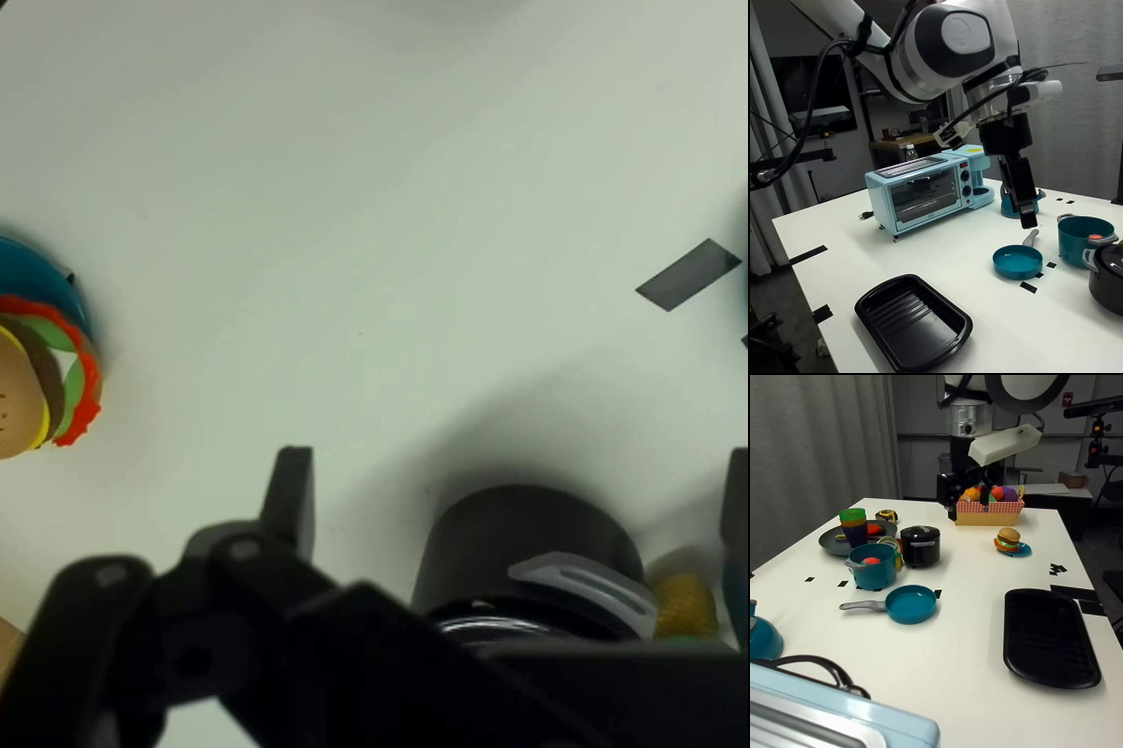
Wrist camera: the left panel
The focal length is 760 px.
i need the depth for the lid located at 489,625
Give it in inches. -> 12.2
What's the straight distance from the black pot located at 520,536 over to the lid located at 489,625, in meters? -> 0.043
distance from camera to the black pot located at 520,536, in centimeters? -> 33.3
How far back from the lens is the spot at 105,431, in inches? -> 16.5
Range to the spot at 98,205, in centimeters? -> 36.1
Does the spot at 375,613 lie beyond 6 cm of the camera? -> yes
